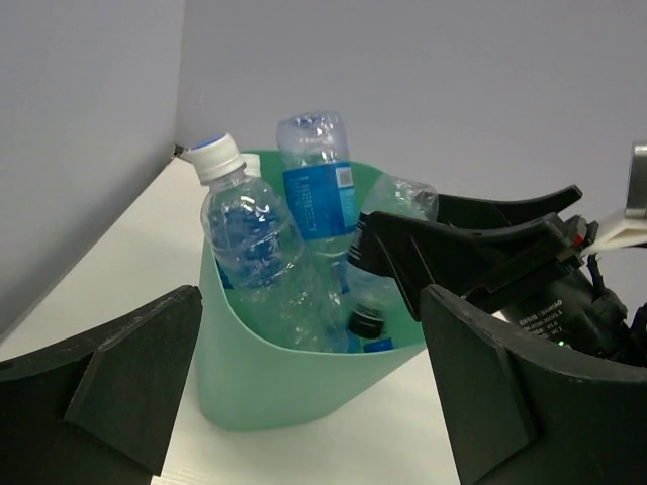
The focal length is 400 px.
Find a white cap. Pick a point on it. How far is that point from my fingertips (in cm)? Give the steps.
Where the fingertips would meet: at (310, 291), depth: about 14.9 cm
White cap: at (214, 157), depth: about 24.6 cm
Forward = object depth - fingertip depth = 24.6 - 14.9 = 9.7 cm
Right of the fingertips: about -6.4 cm
Down from the fingertips: about -7.3 cm
Total distance = sqrt(forward^2 + right^2 + down^2) = sqrt(9.7^2 + (-6.4)^2 + (-7.3)^2) = 13.7 cm
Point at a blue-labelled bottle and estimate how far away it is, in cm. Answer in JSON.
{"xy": [259, 248], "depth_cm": 29.5}
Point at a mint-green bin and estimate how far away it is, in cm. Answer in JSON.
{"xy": [257, 384], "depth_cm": 33.3}
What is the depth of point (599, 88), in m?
0.50
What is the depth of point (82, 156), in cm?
47.4
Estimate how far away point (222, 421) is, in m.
0.43
